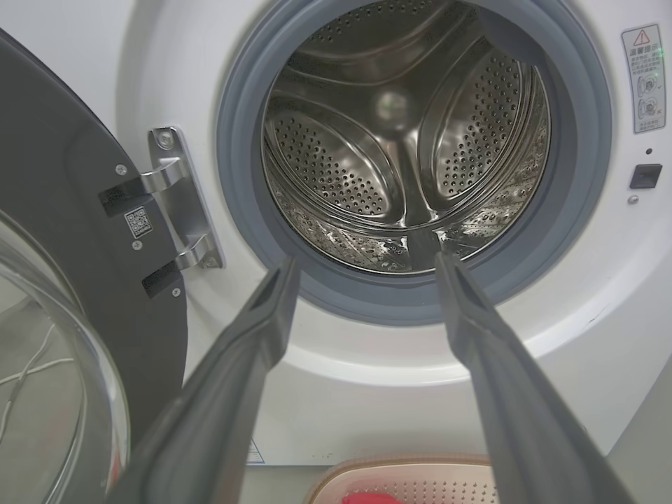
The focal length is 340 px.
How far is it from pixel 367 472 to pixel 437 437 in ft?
0.375

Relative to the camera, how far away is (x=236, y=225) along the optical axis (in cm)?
34.7

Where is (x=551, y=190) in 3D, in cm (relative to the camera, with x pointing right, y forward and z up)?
(21.8, 32.4, 6.2)

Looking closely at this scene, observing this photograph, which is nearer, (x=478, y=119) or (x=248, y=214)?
(x=248, y=214)

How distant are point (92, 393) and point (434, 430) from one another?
40.9 centimetres

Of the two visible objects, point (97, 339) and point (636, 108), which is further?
point (636, 108)

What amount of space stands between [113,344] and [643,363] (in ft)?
1.772

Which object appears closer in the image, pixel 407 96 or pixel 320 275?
pixel 320 275

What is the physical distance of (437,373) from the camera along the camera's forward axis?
417 millimetres

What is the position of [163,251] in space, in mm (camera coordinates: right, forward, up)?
(-144, 306, 1)

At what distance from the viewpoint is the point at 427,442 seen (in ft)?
1.601

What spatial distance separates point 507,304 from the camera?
0.363 m

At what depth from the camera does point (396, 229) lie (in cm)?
75.1

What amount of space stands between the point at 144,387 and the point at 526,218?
403 mm

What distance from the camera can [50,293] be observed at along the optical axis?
17.9 cm

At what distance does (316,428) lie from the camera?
0.491m

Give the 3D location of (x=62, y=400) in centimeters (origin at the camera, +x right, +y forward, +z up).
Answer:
(-19.4, 26.2, -10.6)

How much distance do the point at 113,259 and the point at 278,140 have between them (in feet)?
1.585

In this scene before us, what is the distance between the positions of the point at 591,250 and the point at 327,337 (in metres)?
0.301

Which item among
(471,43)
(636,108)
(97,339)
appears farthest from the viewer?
(471,43)

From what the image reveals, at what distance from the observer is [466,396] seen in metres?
0.422

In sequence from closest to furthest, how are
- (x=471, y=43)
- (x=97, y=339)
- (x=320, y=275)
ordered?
1. (x=97, y=339)
2. (x=320, y=275)
3. (x=471, y=43)

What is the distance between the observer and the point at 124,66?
0.265m
